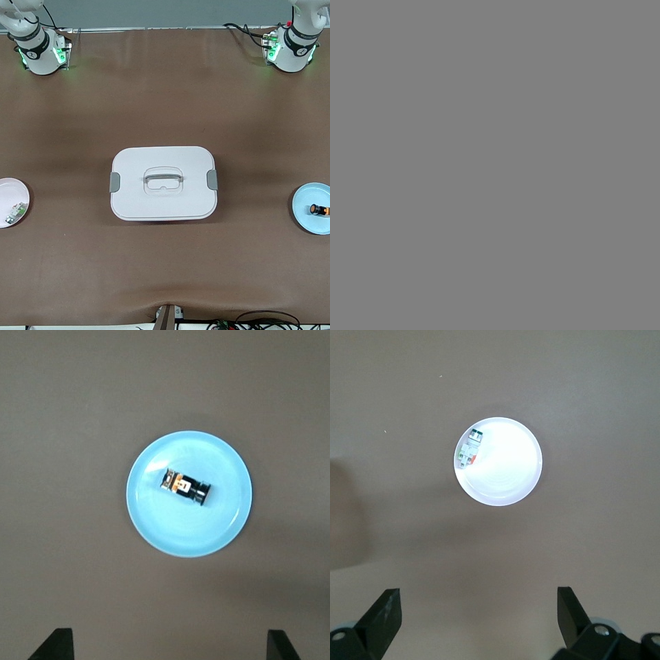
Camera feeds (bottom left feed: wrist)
How big is the gap between the gripper tips and the round blue plate seen at (189, 530)? Answer in cm. No need to be exact.
34

Am I, at my fingertips, closer than 20 centimetres to the orange switch seen at (186, 486)? Yes or no?
No

